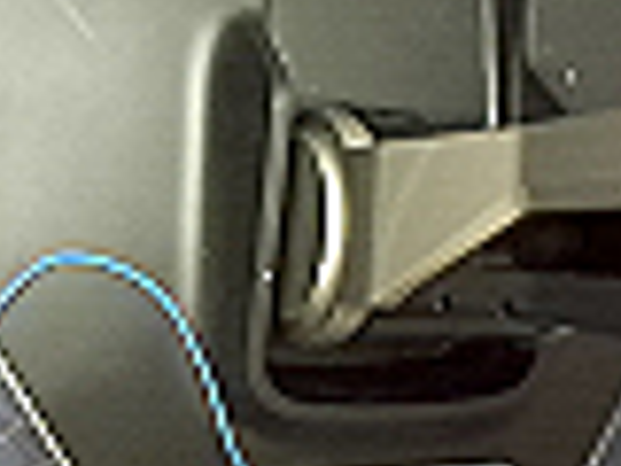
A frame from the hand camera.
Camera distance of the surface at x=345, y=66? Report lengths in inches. 18.3 inches
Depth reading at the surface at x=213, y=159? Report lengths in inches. 15.4 inches
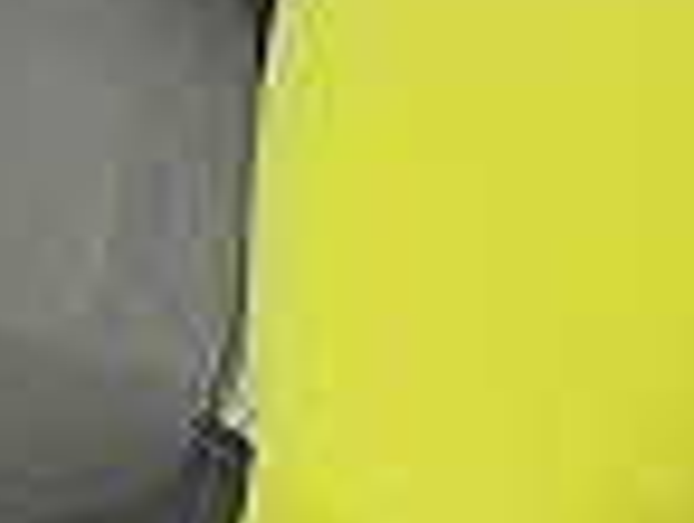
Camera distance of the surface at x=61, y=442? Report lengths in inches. 19.1 inches
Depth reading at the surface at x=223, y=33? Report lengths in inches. 20.1 inches
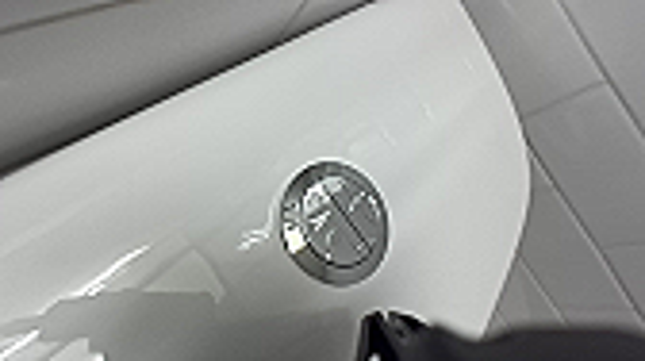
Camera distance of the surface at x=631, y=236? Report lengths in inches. 11.9 inches
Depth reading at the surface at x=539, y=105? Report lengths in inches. 11.8 inches
